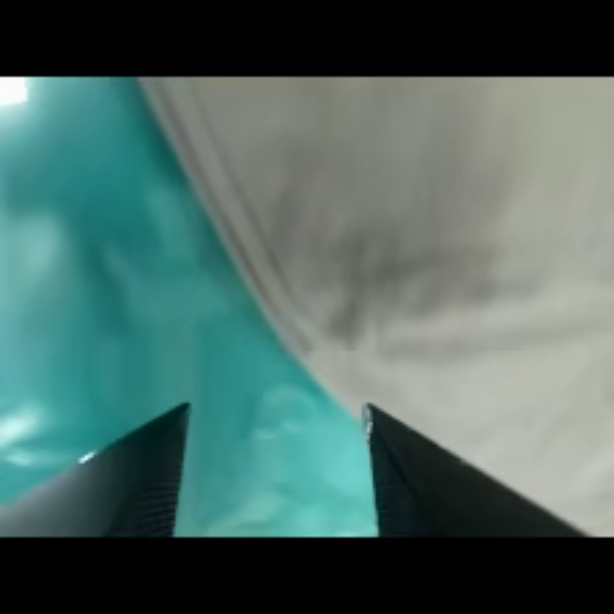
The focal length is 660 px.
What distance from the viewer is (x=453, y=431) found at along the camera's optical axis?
0.801ft

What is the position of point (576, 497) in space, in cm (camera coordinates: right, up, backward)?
(12.6, -7.8, -28.6)

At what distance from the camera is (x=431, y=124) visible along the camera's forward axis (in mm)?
175

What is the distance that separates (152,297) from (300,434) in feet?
0.248

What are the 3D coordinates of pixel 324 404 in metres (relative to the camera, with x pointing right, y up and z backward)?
(0.013, -0.029, -0.222)

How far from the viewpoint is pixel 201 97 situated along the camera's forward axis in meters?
0.158

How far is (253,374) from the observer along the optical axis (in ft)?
0.684

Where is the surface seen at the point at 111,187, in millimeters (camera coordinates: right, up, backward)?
(-44, 33, -165)

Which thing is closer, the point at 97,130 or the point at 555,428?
the point at 97,130

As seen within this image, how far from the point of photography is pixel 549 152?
0.189 m

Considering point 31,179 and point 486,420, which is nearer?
point 31,179

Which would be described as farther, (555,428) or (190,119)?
(555,428)

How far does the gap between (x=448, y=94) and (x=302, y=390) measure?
0.330 ft

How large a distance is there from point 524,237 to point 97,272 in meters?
0.127

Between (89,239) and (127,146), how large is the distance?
2.7 centimetres

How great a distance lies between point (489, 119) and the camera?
17.9cm

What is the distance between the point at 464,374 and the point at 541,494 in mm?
88

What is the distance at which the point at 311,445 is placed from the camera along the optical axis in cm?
23.1

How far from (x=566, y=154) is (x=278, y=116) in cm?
8.7

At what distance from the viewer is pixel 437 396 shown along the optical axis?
0.232 meters

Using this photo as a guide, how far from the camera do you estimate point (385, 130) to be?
0.173 meters
